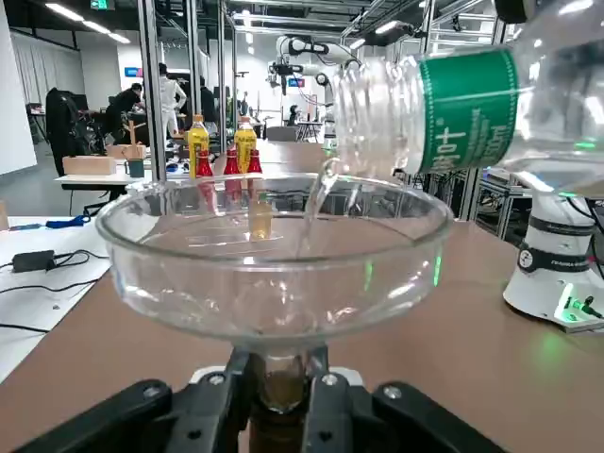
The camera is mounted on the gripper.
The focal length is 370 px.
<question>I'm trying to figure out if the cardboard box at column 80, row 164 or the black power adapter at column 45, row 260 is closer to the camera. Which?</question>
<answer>the black power adapter</answer>
